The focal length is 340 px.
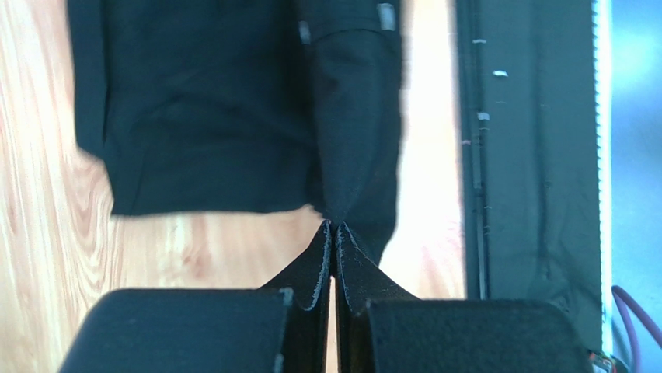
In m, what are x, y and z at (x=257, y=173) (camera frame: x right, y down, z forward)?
(-0.077, -0.016, 0.325)

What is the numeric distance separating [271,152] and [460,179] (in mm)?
188

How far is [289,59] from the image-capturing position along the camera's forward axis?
0.32m

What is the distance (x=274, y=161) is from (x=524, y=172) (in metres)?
0.25

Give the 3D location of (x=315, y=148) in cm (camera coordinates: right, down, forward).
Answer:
(-2.1, -4.0, 32.3)

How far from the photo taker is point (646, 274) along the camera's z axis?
345 millimetres

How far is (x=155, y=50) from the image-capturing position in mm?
311

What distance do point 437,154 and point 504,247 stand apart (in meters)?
0.12

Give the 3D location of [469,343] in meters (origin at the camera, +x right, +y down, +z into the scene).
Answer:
(0.012, 0.014, 0.030)

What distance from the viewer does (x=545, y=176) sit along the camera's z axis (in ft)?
1.09

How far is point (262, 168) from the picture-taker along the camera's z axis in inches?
12.79

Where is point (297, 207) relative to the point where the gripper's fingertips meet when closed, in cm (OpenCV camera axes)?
(-3.7, -0.1, 17.9)

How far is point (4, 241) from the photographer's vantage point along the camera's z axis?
320mm

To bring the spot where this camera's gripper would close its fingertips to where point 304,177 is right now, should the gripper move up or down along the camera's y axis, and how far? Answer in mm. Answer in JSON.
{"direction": "up", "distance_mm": 30}

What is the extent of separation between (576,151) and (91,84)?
47.4 centimetres

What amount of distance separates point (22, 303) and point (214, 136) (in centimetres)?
25.1

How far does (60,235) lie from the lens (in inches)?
12.67

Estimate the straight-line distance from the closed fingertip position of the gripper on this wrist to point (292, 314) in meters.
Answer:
0.11

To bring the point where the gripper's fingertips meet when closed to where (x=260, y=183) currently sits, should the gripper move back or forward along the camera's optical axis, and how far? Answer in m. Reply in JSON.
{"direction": "forward", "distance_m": 0.176}

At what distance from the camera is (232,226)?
1.080 ft

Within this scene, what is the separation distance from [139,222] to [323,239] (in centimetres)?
27.8

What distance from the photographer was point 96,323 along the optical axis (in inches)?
1.25
